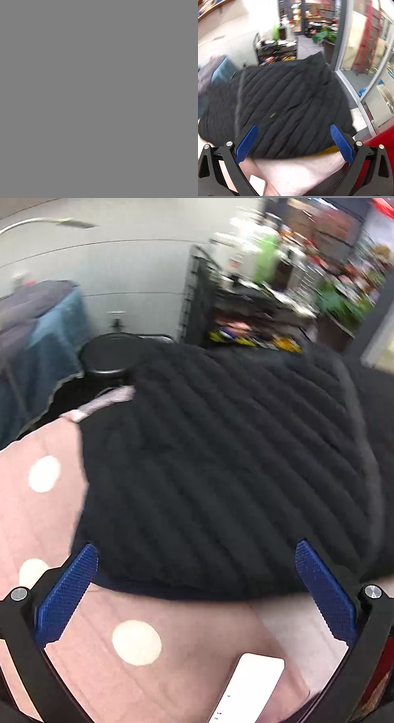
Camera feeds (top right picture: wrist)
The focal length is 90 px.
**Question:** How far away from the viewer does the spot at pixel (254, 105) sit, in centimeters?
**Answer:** 16.5

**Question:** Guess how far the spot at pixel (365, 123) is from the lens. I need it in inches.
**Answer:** 36.3

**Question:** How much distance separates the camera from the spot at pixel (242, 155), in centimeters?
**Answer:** 6.0

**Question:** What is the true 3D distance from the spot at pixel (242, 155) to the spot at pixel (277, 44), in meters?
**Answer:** 0.634

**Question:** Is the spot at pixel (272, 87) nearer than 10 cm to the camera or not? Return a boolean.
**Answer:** False

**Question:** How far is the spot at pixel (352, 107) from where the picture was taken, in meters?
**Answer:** 1.091

